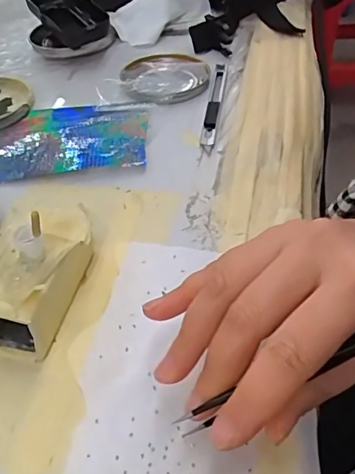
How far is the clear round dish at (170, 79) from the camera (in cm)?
44.9
